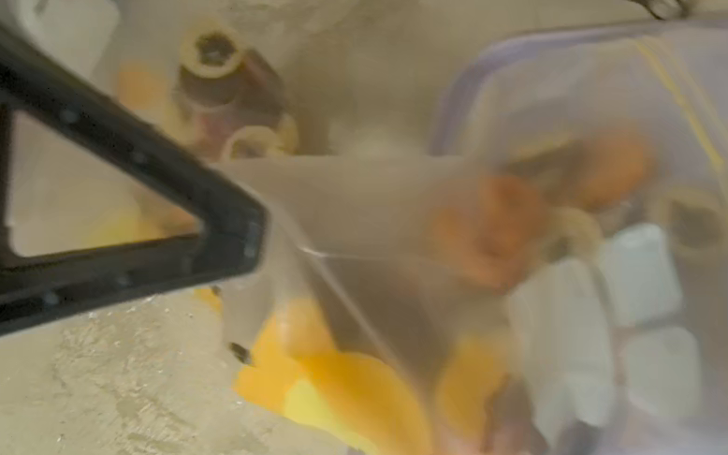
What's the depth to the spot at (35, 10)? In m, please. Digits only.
0.284
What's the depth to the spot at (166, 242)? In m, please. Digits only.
0.143
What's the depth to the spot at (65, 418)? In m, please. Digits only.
0.352
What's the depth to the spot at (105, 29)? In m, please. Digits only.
0.307
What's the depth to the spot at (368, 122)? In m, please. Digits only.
0.346
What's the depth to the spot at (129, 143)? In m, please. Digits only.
0.132
